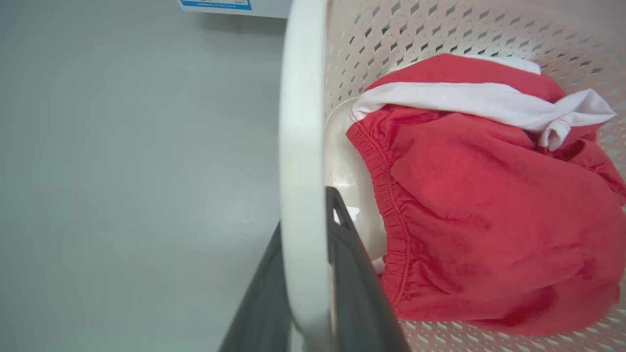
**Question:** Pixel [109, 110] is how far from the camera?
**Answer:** 21.2 centimeters

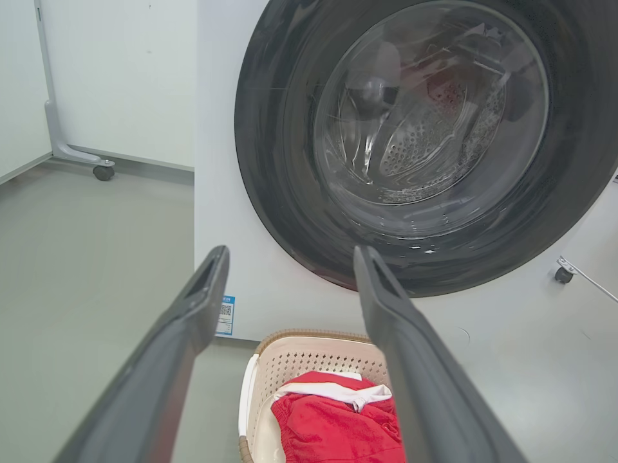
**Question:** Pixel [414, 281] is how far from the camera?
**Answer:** 48.5 centimeters

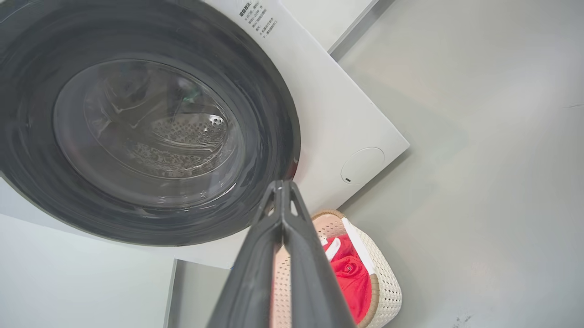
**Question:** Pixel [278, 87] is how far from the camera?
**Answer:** 34.8 centimeters

